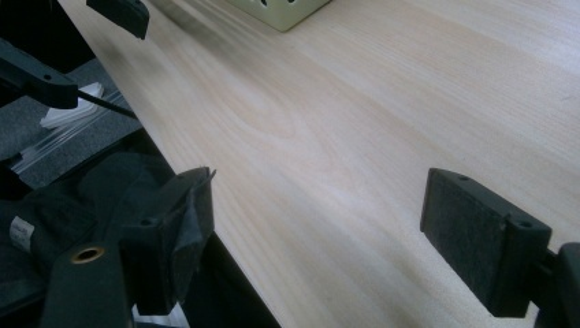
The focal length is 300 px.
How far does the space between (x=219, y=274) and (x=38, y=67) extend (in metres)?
0.167

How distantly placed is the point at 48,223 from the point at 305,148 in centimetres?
27.0

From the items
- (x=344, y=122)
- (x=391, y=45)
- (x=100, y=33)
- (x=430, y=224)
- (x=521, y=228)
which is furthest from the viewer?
(x=100, y=33)

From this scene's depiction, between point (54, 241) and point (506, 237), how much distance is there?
33.1 centimetres

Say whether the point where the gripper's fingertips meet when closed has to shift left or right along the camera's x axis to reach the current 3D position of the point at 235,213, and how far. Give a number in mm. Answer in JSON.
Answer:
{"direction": "left", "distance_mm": 35}

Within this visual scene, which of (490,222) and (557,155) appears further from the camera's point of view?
(557,155)

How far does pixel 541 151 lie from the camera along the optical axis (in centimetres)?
13.4

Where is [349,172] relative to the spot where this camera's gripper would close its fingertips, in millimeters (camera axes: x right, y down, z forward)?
(21, -2, 34)

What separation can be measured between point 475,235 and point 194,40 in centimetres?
22.7

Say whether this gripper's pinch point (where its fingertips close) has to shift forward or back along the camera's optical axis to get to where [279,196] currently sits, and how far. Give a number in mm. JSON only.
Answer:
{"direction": "forward", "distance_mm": 35}

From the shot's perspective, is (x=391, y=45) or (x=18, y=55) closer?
(x=18, y=55)

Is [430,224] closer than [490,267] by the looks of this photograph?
No

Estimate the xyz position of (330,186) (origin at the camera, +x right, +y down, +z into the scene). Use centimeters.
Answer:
(2.0, 1.1, 14.5)

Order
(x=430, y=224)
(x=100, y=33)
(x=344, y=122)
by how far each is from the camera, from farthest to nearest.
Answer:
(x=100, y=33)
(x=344, y=122)
(x=430, y=224)

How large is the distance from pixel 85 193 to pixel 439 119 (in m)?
0.317

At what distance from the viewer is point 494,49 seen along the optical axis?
16.9cm

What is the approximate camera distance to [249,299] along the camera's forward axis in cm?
20.9

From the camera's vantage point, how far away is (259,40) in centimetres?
21.4

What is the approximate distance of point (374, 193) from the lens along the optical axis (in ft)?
0.455

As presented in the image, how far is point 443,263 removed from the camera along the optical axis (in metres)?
0.118

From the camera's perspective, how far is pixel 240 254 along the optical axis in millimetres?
135

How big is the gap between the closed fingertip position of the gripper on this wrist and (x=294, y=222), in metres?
0.034

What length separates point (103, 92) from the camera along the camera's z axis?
113.4 cm

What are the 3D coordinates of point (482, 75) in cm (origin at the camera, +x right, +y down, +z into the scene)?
(10.6, -4.8, 16.2)

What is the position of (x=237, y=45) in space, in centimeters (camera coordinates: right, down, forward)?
(-3.8, -8.6, 21.6)

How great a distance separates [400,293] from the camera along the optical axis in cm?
11.5

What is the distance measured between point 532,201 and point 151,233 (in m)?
0.145
